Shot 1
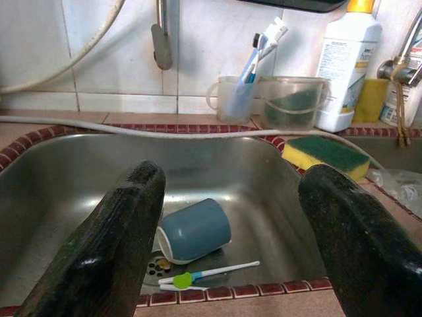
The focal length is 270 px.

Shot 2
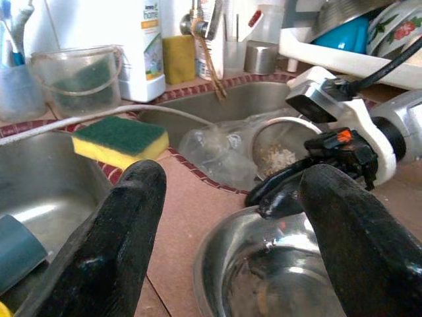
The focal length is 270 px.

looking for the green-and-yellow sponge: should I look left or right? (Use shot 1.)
right
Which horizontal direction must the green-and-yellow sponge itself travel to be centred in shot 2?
right
